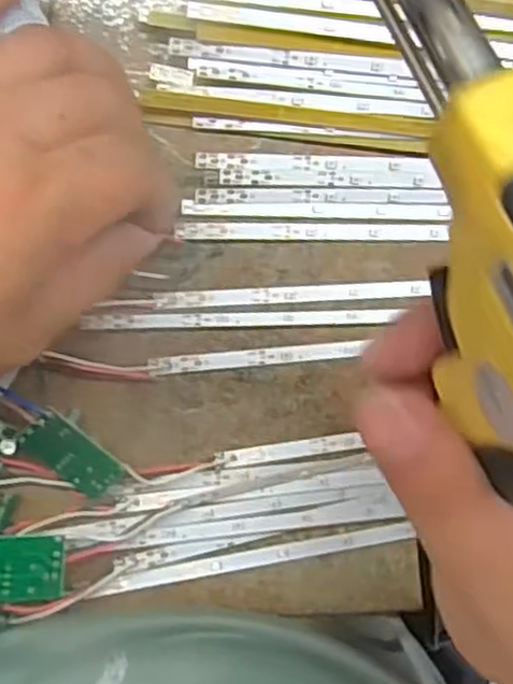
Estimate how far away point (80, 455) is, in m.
0.266
